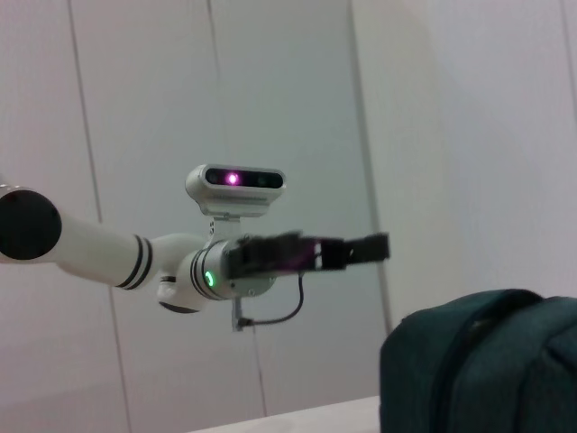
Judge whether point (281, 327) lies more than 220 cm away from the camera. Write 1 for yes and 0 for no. 0
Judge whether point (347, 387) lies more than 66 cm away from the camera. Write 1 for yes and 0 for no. 1
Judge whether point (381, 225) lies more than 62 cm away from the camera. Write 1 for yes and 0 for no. 1
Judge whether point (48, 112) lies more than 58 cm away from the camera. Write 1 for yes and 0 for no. 1
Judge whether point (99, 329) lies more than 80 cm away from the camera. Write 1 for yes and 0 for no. 1
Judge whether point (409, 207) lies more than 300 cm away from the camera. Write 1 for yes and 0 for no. 0
